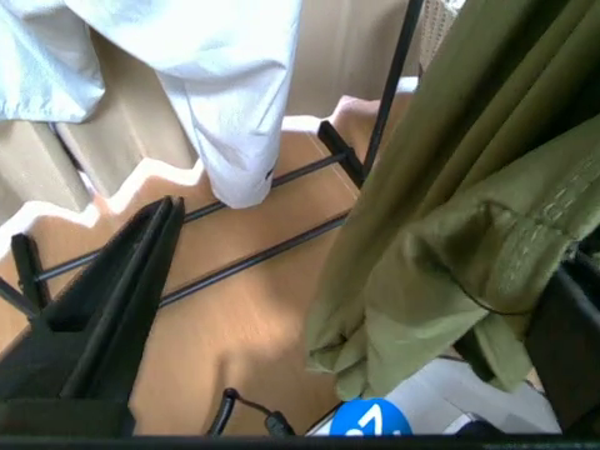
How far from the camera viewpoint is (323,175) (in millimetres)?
1023

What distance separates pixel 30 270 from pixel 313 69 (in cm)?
74.6

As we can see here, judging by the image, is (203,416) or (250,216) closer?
(203,416)

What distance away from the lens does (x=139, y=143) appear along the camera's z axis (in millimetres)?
918

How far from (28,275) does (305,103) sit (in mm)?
726

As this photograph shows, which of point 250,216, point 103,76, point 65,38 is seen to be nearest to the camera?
point 65,38

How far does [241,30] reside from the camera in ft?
1.159

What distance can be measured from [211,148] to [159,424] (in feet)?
1.646

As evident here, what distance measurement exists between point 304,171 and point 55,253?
0.590 m

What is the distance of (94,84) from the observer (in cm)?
66.8

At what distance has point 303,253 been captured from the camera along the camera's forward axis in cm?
91.1

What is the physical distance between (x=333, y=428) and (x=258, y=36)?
0.432 meters

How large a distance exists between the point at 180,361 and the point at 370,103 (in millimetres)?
826

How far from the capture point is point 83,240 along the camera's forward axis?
90.1 cm

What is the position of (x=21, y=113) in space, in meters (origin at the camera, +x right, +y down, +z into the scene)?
(-0.444, -0.179, 0.650)

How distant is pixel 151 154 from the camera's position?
95.8cm

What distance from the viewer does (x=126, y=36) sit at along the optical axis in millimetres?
367

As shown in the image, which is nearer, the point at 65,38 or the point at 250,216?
the point at 65,38

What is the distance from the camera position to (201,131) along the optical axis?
556 mm

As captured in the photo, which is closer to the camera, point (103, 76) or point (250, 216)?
point (103, 76)

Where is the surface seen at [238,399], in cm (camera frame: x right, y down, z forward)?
(-11.1, 31.4, 73.6)

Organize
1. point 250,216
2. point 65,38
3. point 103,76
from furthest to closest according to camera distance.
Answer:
1. point 250,216
2. point 103,76
3. point 65,38

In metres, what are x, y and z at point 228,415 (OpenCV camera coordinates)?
(-0.126, 0.335, 0.717)
